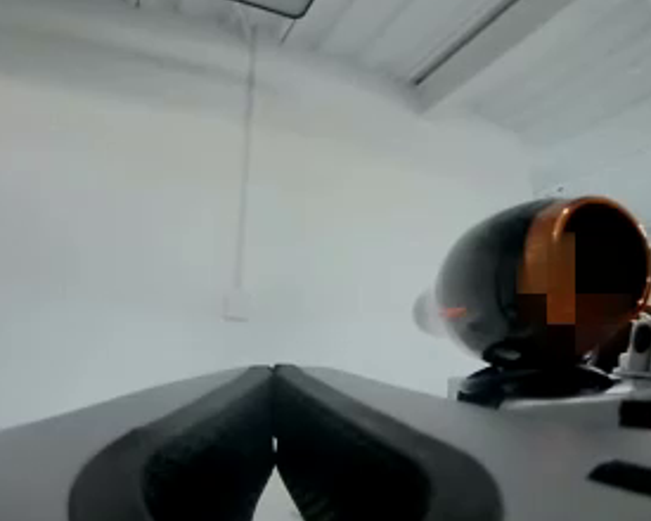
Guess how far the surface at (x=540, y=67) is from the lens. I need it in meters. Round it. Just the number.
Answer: 1.65
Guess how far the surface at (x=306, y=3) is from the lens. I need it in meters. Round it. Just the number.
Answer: 0.91
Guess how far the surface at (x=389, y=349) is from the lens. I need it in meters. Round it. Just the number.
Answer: 1.51
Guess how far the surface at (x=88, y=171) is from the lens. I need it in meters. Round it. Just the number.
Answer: 1.04
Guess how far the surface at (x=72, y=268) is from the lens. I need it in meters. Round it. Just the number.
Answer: 0.98
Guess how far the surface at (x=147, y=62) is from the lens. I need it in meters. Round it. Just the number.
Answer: 1.18
